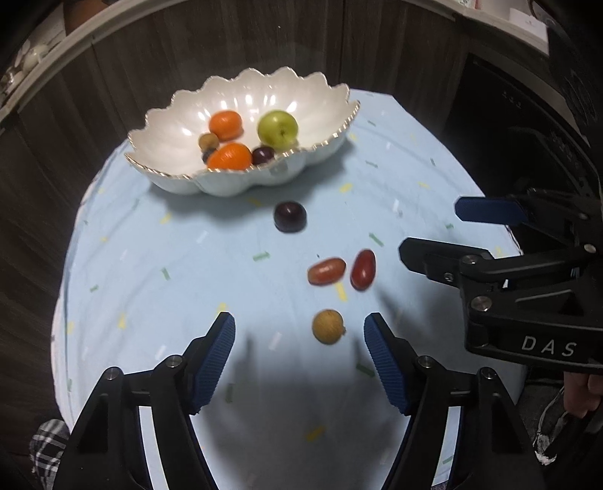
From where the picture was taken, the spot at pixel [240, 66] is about 39.4 cm away.
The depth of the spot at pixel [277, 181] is 20.0 cm.
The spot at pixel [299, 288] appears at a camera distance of 17.9 cm.
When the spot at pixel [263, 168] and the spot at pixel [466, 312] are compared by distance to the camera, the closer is the spot at pixel [466, 312].
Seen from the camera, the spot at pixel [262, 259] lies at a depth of 19.4 cm.
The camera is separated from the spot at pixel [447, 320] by 15.8 cm.
